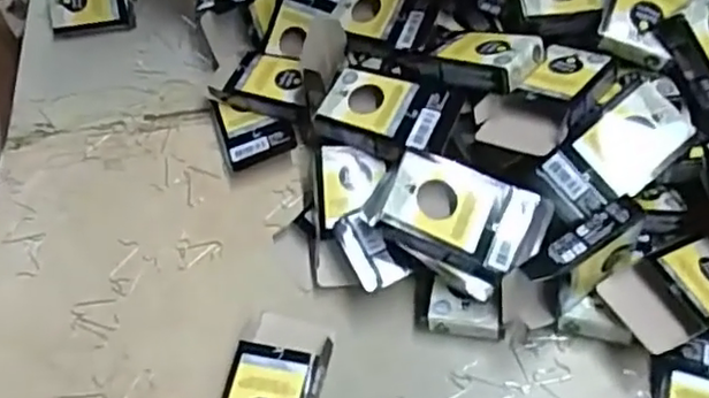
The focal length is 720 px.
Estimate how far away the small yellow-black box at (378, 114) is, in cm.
51.1
